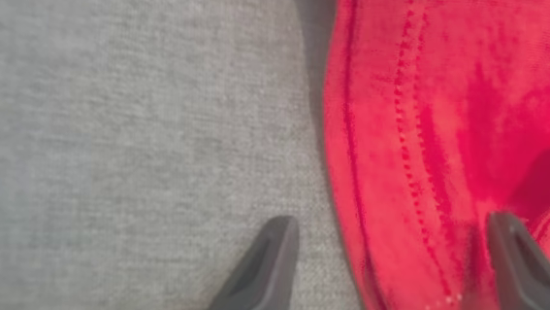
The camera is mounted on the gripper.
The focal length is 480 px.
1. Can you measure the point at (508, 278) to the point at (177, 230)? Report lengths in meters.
Approx. 0.062m
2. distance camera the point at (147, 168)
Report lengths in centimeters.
Approx. 10.0cm
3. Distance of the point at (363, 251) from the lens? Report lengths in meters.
Approx. 0.099m
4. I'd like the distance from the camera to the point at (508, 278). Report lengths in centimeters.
Approx. 7.7cm
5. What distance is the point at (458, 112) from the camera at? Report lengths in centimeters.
Approx. 10.5cm
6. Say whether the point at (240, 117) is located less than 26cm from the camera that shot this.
Yes
